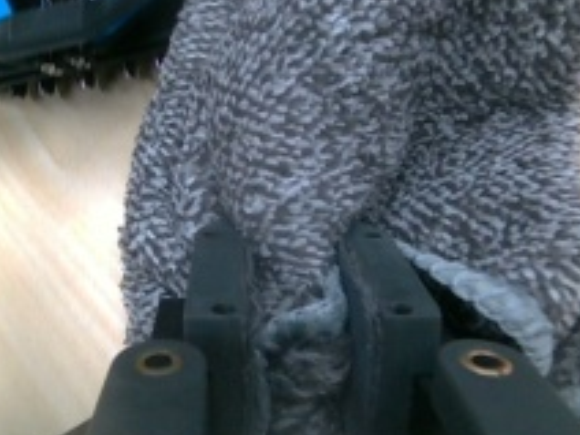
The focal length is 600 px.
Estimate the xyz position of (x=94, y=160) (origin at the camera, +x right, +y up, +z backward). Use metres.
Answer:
(-0.048, 0.014, -0.144)

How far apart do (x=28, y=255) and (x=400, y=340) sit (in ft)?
0.33

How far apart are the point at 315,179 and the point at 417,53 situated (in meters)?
0.02

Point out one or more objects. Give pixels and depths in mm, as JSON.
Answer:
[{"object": "cloth", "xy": [398, 69], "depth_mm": 80}]

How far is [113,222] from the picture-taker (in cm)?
13.6

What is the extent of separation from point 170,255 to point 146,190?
0.01m

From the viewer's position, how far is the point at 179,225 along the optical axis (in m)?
0.09

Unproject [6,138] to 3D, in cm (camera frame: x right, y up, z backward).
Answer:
(-7.4, 2.1, -14.8)

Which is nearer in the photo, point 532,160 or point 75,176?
point 532,160

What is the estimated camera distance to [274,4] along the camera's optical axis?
0.268 feet

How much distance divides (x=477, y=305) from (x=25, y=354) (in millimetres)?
96

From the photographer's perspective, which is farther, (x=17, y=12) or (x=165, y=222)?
(x=17, y=12)

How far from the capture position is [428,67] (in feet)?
0.27

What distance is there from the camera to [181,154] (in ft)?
0.31

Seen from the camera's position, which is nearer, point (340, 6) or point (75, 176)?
point (340, 6)

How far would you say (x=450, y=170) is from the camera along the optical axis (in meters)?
0.09

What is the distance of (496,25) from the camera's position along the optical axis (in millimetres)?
83

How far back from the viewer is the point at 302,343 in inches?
3.03
